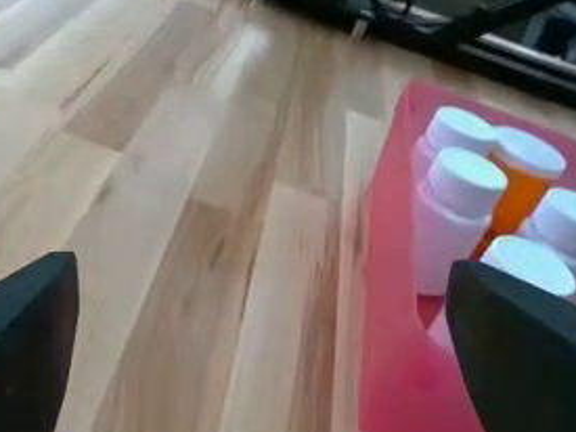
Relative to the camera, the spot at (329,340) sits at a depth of three hundred twenty millimetres.
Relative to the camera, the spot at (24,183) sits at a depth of three hundred twenty-seven millimetres.
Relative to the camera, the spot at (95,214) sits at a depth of three hundred twenty-eight millimetres.
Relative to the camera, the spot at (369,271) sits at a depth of three hundred sixty-five millimetres.
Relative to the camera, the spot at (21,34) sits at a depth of four hundred fifty millimetres.
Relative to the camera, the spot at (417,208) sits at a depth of three hundred fifty millimetres.
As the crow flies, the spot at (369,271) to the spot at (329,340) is fifty-eight millimetres.
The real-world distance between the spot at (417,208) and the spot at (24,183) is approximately one hundred ninety-eight millimetres.
